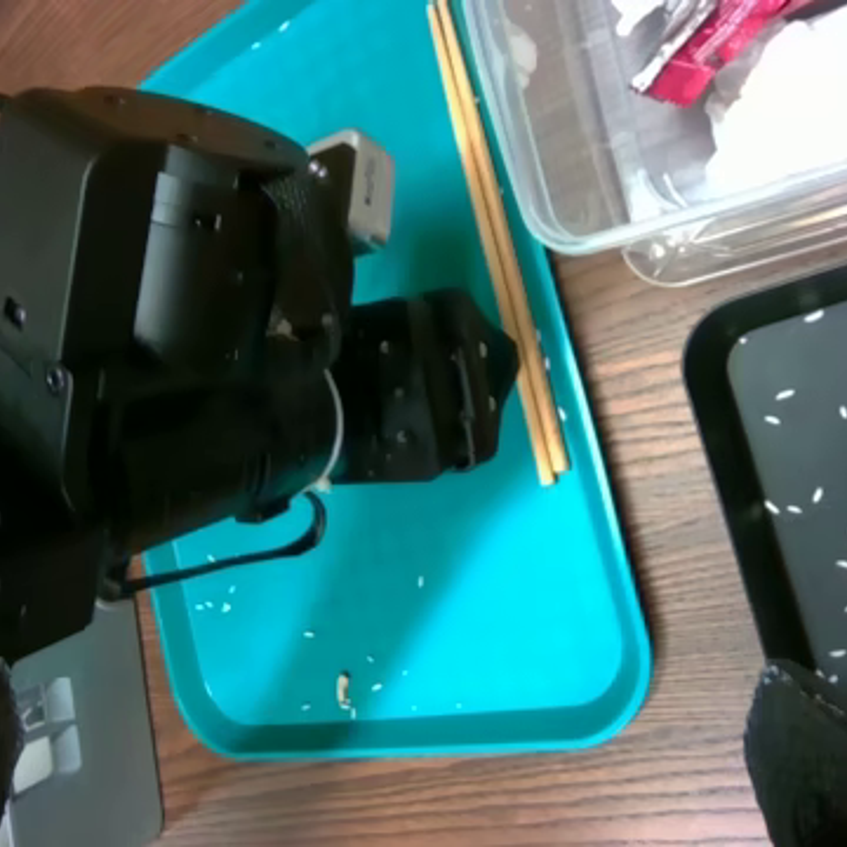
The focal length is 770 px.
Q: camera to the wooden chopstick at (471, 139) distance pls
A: It's 14 inches away.
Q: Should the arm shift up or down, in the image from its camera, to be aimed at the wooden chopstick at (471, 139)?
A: Needs to go up.
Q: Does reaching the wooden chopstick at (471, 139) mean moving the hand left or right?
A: I'd say right.
